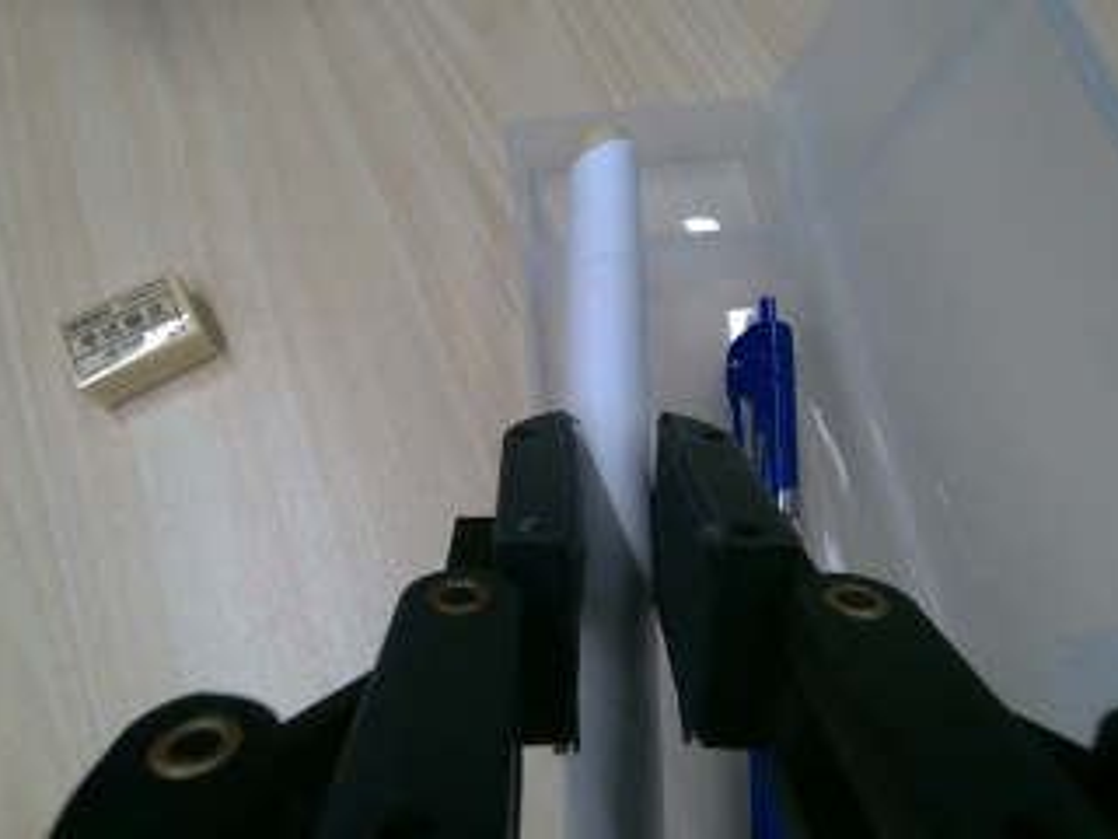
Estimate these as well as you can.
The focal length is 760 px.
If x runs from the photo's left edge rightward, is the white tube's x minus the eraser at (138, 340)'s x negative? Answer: no
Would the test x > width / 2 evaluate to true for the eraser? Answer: no
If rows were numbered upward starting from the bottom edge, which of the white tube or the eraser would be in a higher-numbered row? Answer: the eraser
